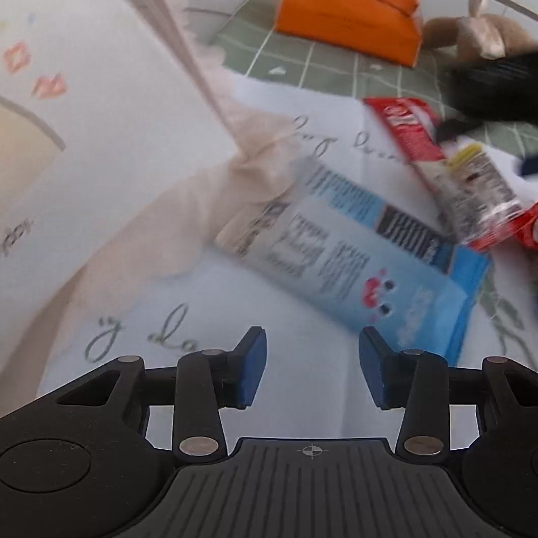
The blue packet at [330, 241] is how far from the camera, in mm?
205 mm

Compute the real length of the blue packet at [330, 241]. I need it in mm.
134 mm

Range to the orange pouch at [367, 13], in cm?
32.8 cm

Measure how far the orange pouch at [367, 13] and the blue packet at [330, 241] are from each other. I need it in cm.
26.3 cm

